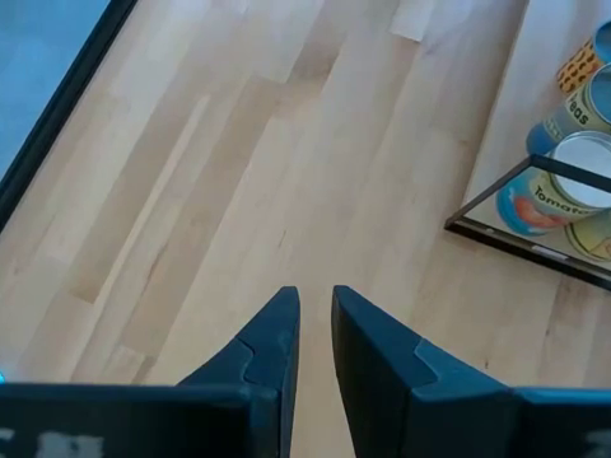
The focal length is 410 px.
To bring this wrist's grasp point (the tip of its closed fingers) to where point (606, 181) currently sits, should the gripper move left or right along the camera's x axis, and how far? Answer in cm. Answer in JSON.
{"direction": "right", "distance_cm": 21.2}

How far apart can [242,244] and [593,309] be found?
391 millimetres

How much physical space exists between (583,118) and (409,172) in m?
0.175

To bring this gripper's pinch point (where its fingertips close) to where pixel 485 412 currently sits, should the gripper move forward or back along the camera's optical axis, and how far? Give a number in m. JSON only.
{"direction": "back", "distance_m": 0.068}

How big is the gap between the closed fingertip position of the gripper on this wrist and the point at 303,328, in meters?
0.352

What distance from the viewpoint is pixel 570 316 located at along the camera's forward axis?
465 millimetres

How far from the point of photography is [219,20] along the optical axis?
55.3 centimetres

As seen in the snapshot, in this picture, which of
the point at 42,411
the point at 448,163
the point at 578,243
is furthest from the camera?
the point at 448,163

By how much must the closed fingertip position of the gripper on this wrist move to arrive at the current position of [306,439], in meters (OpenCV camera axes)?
(-0.002, 0.197, 0.312)

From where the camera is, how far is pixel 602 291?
0.473 meters

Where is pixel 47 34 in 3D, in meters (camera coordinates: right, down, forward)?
(-1.007, -0.759, 1.527)

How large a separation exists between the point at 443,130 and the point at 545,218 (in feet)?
0.575

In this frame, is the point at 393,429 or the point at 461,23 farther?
the point at 461,23

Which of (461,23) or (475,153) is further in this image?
(461,23)

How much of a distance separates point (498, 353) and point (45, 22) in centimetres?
190.0

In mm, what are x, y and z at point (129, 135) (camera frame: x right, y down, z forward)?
(-223, -118, 504)

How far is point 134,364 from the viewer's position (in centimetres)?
43.3

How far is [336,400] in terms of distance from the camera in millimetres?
433

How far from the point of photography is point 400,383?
0.062 meters

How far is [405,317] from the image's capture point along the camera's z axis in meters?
0.458

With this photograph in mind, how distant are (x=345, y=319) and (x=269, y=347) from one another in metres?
0.023

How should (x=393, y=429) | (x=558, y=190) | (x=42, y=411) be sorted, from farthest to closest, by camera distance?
(x=558, y=190), (x=393, y=429), (x=42, y=411)

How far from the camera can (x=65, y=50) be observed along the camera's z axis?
4.951ft

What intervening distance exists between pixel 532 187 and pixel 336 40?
12.47 inches

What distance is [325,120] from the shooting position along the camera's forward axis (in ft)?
1.699

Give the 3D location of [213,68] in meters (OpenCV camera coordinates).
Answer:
(-0.122, -0.211, 0.533)

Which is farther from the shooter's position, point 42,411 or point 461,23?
point 461,23
